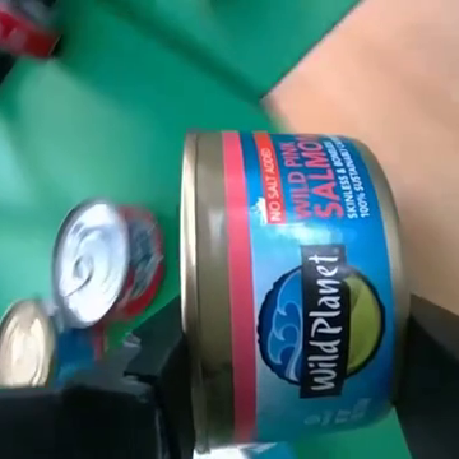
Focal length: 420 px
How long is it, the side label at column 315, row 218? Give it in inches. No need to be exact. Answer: 3 inches.
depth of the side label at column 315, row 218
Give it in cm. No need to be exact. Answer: 9 centimetres.
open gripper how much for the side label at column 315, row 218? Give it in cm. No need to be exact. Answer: 3 centimetres.
